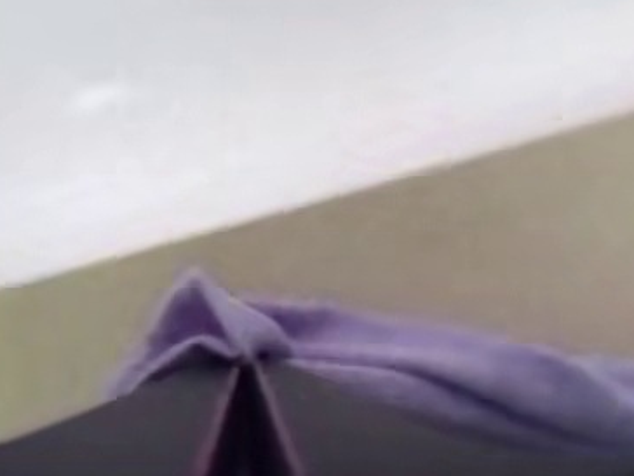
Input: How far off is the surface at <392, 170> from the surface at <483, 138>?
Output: about 0.053 m
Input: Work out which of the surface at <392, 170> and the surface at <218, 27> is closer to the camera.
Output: the surface at <218, 27>
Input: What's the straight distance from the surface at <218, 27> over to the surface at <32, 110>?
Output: about 0.075 m
